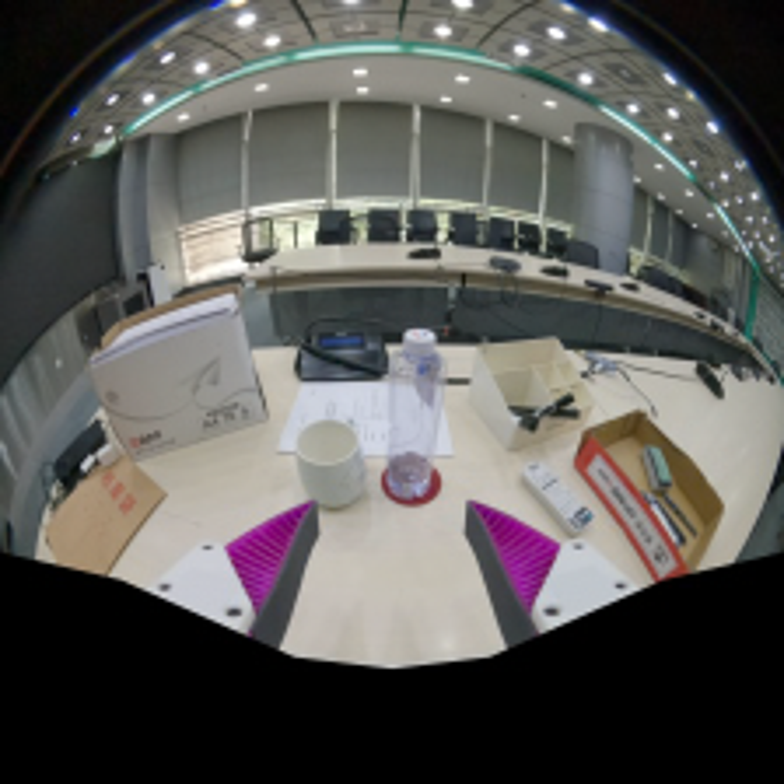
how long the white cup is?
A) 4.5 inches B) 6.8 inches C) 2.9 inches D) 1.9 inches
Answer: A) 4.5 inches
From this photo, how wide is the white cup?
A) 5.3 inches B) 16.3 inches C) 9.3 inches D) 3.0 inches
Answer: D) 3.0 inches
